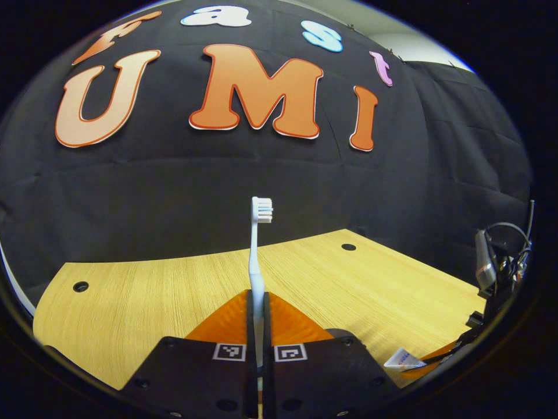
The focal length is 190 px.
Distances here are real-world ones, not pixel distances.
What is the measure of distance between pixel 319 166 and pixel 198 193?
40.9cm

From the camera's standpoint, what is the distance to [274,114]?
0.469 meters

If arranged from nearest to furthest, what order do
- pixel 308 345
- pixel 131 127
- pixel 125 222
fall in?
pixel 308 345 < pixel 131 127 < pixel 125 222

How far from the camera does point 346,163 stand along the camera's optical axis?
2.238 ft

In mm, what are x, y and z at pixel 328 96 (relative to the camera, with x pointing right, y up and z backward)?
(190, 451, -528)

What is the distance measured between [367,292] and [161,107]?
2.405 feet

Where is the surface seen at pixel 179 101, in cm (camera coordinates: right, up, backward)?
(-23.1, 30.5, -33.5)

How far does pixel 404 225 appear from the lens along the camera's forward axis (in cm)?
76.7

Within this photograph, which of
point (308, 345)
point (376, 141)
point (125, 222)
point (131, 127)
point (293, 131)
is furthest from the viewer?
point (376, 141)

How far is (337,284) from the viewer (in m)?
0.438

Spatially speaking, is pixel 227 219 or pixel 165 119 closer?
pixel 165 119

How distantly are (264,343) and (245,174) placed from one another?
48.2cm

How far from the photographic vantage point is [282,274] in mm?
478

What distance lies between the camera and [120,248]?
14.95 inches

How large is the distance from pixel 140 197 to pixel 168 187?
0.269 feet

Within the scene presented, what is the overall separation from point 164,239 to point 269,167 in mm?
389

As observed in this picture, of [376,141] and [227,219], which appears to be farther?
[376,141]

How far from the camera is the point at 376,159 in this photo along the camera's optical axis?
2.490 ft

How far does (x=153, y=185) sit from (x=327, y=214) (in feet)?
2.033

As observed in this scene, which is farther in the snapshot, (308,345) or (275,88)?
(275,88)

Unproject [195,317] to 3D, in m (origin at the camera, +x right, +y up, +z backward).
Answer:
(-0.160, -0.244, -0.283)

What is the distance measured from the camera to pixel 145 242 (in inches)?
16.54

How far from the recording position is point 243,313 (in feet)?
0.326
